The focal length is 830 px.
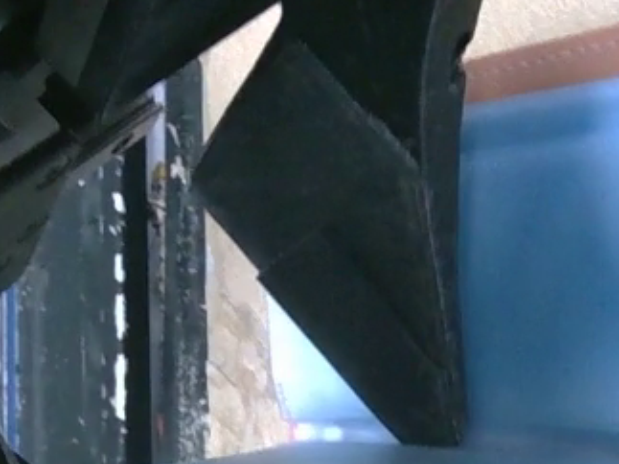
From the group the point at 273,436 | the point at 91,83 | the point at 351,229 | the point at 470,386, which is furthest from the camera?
the point at 273,436

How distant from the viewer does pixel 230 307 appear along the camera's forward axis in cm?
22.9

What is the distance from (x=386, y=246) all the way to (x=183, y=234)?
0.12 metres

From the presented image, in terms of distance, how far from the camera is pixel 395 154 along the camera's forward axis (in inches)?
5.17

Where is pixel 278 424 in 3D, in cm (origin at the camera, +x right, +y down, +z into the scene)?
(-0.8, 5.0, 21.1)

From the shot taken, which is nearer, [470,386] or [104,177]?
[470,386]

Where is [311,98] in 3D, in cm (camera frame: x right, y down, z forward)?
(0.0, -2.1, 13.7)

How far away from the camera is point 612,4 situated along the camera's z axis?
0.16 metres

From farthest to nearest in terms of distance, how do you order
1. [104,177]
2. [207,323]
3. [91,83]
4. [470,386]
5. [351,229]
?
[104,177] > [207,323] > [470,386] > [351,229] > [91,83]

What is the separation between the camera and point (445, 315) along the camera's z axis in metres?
0.15

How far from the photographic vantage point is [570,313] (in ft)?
0.51

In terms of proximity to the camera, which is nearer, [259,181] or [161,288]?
[259,181]

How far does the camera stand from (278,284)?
0.545 feet

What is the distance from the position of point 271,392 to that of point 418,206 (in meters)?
0.10

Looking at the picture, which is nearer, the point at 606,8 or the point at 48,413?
the point at 606,8

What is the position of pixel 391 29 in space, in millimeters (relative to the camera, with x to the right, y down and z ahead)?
(12, -28, 121)

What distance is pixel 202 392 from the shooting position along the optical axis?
23.4 centimetres

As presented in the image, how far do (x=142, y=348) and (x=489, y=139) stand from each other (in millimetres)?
133

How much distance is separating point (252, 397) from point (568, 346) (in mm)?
94

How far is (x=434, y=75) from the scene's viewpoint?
0.409ft

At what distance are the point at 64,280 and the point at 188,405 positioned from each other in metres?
0.07

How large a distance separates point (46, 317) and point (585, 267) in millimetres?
191

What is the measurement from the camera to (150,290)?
0.26 m
